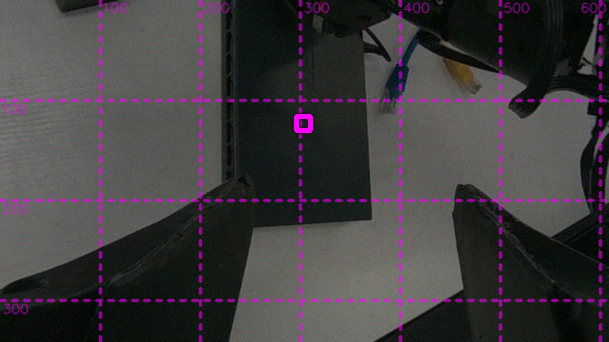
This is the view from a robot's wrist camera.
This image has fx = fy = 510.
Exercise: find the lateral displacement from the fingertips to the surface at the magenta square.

4.0 cm to the left, roughly.

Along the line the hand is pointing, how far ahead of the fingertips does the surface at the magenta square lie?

That'd be 13.6 cm.

